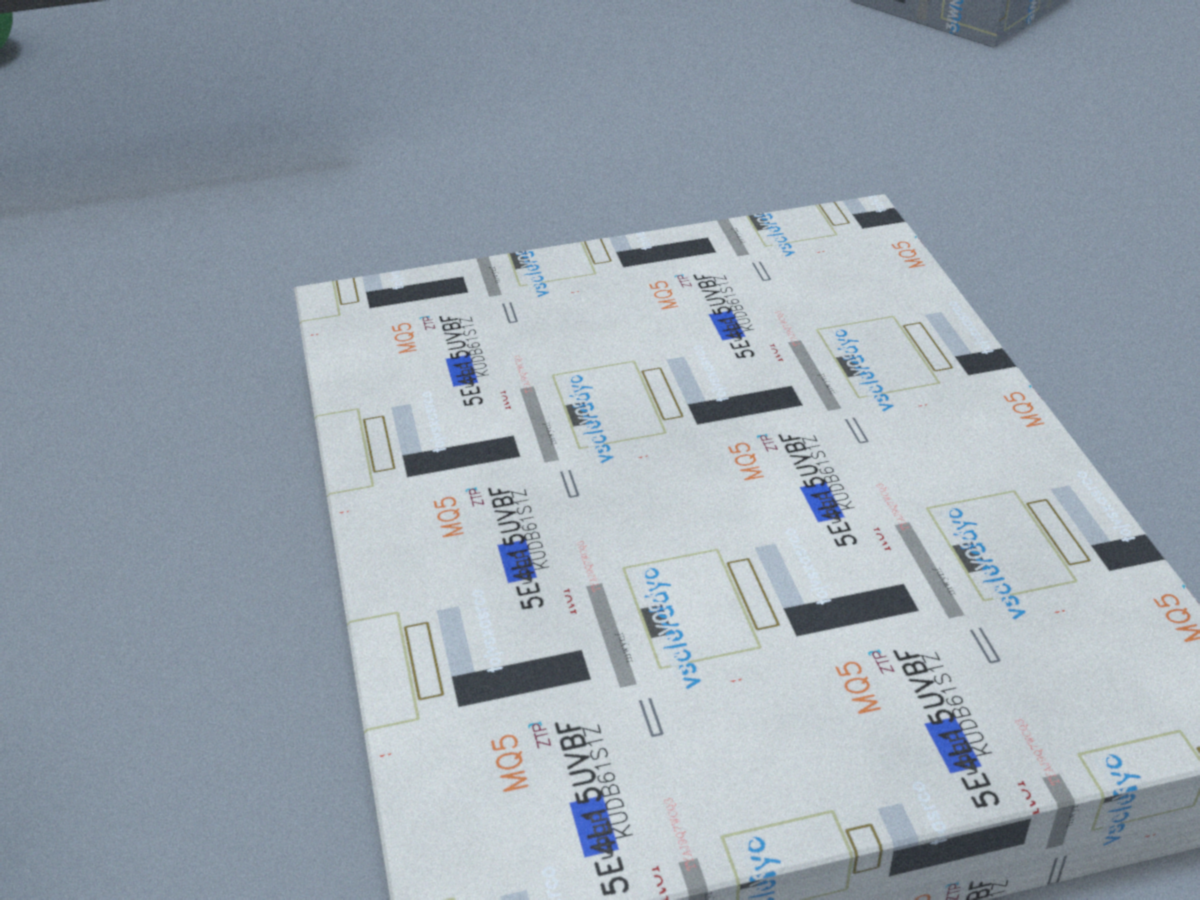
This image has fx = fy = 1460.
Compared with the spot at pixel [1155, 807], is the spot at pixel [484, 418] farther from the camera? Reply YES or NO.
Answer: YES
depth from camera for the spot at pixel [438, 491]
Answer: About 35.7 cm
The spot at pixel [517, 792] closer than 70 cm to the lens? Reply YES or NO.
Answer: YES
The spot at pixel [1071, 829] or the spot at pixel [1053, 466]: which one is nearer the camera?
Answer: The spot at pixel [1071, 829]
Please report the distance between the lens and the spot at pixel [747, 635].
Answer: About 31.9 cm
